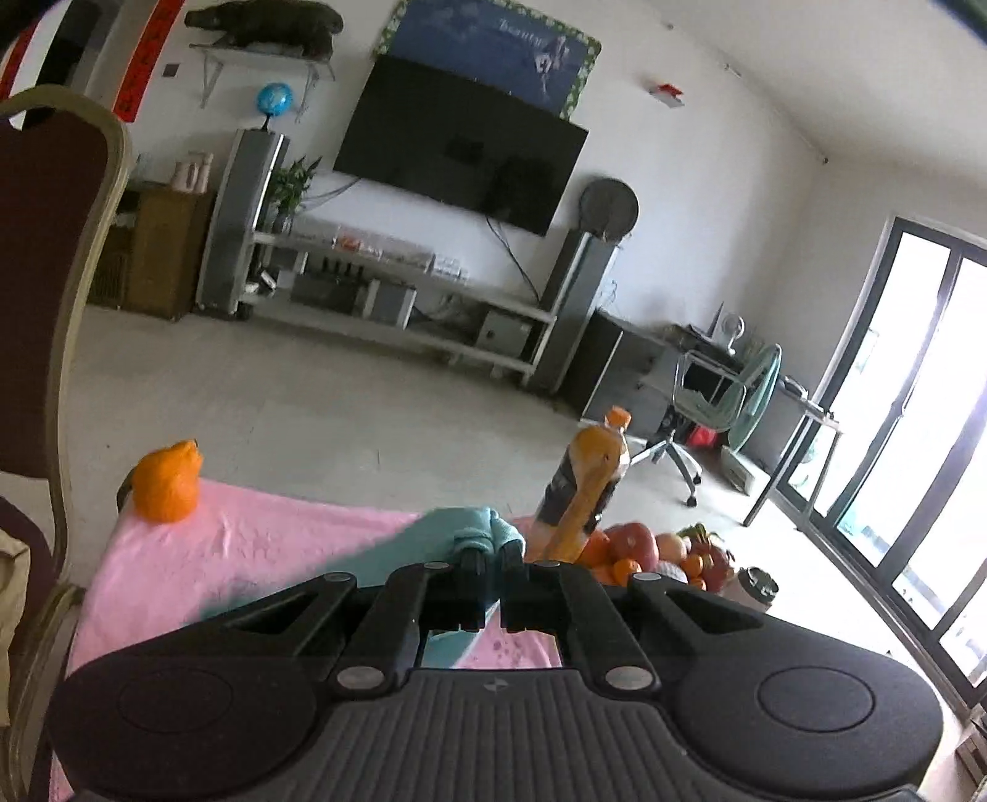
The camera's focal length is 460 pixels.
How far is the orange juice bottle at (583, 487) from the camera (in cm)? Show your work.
Physical size ≈ 8.0 cm
Edges: (555, 472), (609, 501)
Size in pixels = √((609 − 555)² + (501 − 472)²) = 61 px
Distance from the camera = focal length × physical size ÷ size in pixels = 460 × 8.0 ÷ 61 = 60.3 cm
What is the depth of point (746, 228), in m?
2.569
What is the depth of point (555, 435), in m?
2.218
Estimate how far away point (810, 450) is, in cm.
257.8
